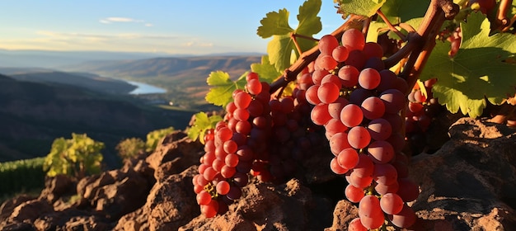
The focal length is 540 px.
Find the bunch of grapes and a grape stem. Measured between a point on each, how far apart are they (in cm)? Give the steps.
Bunch of grapes: at (252, 143), depth ≈ 63.2 cm
Grape stem: at (311, 55), depth ≈ 64.7 cm
Offset in the image plane ≈ 12.5 cm
Depth offset = 64.7 - 63.2 = 1.5 cm
Total distance = sqrt(offset in the image plane^2 + depth offset^2) = sqrt(12.5^2 + 1.5^2) = 12.6 cm
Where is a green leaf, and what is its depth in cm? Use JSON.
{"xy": [222, 87], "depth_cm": 77.1}
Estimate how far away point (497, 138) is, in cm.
60.8
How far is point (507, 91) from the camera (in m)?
0.564
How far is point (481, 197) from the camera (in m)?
0.549
